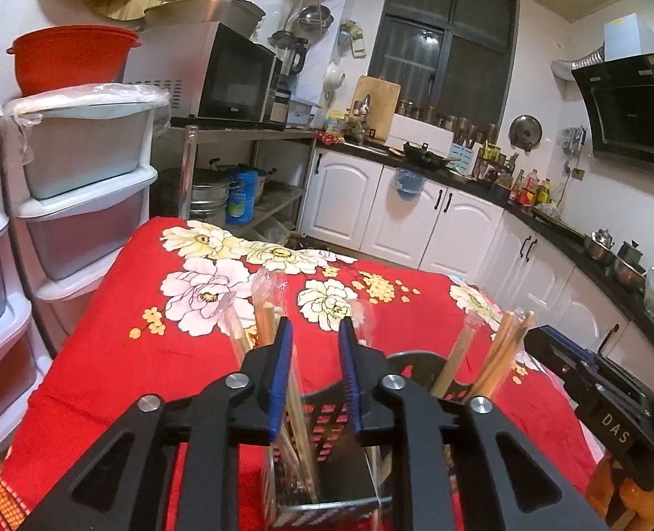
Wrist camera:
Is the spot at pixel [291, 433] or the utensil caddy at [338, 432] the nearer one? the spot at pixel [291, 433]
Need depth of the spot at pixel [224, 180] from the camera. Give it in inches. roughly 31.1 inches
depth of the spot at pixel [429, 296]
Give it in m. roughly 0.546 metres
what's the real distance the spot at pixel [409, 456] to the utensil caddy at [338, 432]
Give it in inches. roughly 7.0 inches
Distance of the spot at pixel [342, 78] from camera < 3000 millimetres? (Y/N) Y
